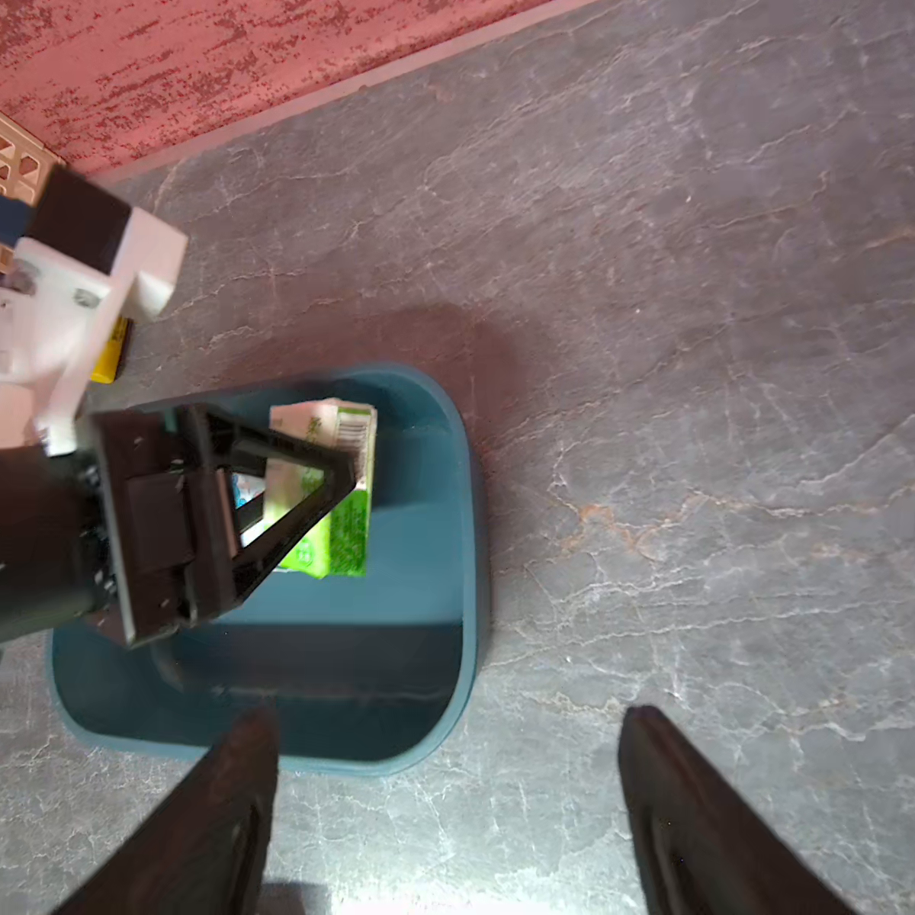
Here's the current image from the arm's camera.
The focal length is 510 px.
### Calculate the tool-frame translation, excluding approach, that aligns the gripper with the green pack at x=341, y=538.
The gripper should go 4.6 cm left and 4.7 cm down.

